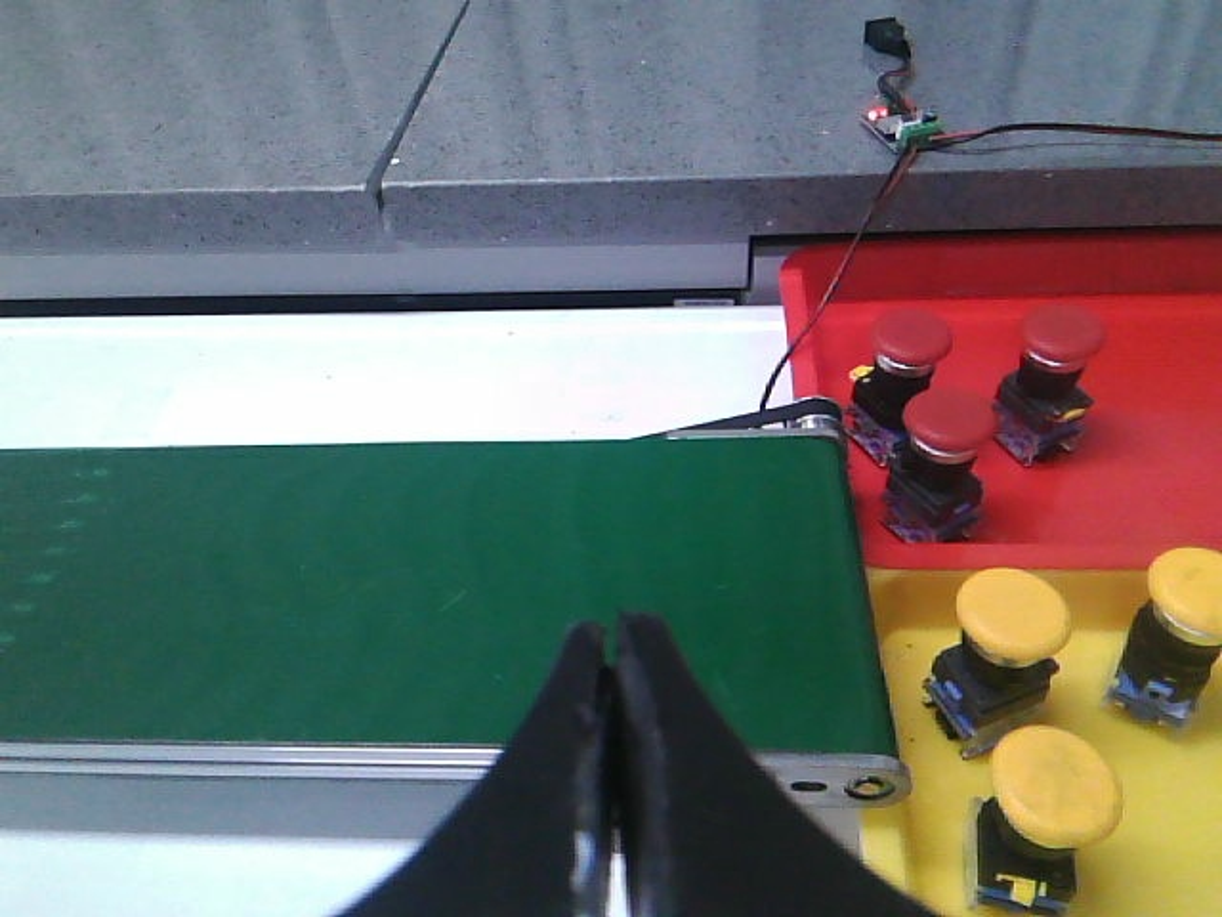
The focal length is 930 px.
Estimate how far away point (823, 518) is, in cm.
37.6
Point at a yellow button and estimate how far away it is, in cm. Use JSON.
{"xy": [1058, 791], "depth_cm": 28.3}
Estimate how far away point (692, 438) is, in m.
0.414
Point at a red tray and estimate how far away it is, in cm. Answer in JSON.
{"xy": [1135, 495], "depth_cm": 45.7}
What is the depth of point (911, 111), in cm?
54.1
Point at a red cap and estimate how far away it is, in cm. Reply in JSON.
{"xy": [948, 421], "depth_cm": 39.6}
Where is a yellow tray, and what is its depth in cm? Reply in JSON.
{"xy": [1156, 868], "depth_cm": 33.5}
